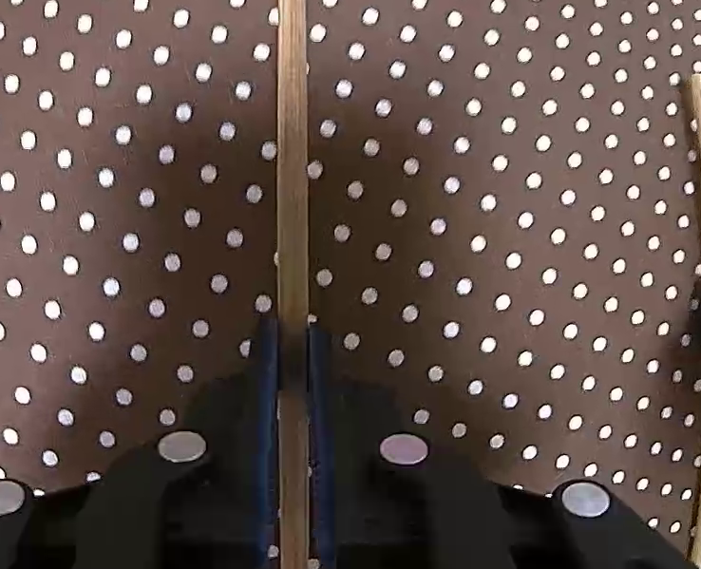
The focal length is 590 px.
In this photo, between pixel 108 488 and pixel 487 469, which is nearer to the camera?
pixel 108 488

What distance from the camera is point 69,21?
12.8 cm

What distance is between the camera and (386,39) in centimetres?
14.6

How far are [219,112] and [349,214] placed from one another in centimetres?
4.0

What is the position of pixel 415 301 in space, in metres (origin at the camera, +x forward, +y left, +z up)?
(0.145, -0.016, -0.004)

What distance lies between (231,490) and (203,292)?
68 millimetres

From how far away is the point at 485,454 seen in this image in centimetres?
14.7

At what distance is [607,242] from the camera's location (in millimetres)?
158

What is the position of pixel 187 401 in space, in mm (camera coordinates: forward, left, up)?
(133, 38, -28)

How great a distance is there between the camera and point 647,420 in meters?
0.160

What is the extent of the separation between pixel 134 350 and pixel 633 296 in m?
0.137

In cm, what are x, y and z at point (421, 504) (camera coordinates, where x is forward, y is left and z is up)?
(7.2, -1.0, -2.9)

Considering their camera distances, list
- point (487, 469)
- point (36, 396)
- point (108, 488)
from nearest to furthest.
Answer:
point (108, 488)
point (36, 396)
point (487, 469)

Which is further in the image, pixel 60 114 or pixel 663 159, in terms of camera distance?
pixel 663 159

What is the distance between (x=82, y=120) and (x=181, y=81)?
0.027 meters

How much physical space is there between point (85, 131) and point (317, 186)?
0.059 metres

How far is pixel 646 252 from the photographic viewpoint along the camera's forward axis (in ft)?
0.530

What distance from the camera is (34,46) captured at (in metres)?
0.128

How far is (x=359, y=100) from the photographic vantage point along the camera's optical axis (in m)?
0.144

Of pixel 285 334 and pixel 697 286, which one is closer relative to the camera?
pixel 285 334

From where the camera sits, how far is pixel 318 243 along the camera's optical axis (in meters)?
0.140

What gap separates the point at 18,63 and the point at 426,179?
11.0 cm

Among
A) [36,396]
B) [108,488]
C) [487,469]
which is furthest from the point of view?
[487,469]
